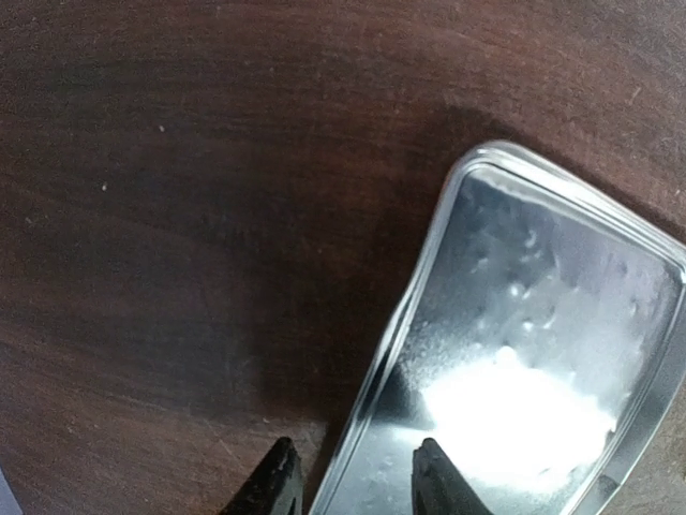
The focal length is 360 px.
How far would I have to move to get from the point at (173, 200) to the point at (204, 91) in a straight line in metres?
The distance separating the point at (173, 200) and the point at (204, 91) is roughly 0.031 meters.
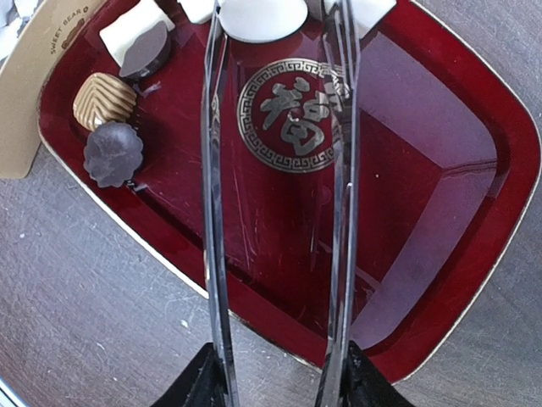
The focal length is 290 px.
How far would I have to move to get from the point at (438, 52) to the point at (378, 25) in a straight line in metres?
The distance separating the point at (438, 52) and the point at (378, 25) is roughly 0.035 meters.
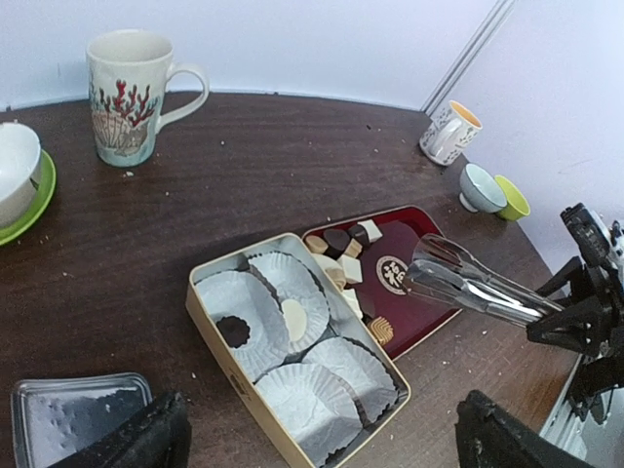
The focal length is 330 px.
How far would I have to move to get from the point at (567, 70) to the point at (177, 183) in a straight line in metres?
The distance separating the point at (567, 70) and the point at (177, 183) is roughly 0.828 meters.
